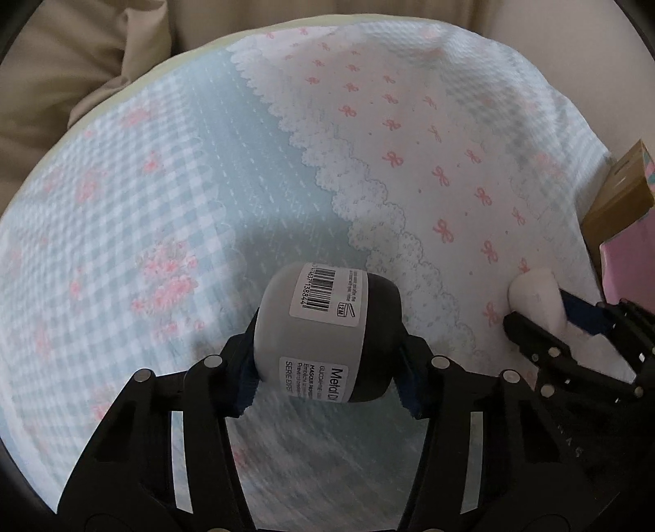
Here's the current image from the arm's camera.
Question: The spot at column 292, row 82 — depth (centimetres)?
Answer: 18.1 centimetres

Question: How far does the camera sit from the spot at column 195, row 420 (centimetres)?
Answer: 5.0 centimetres

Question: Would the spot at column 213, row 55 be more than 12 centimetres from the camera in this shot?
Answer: Yes

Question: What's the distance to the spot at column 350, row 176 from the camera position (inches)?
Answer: 5.6 inches

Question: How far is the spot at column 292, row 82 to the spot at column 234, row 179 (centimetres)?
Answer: 11.2 centimetres

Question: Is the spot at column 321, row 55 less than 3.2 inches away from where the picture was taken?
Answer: No

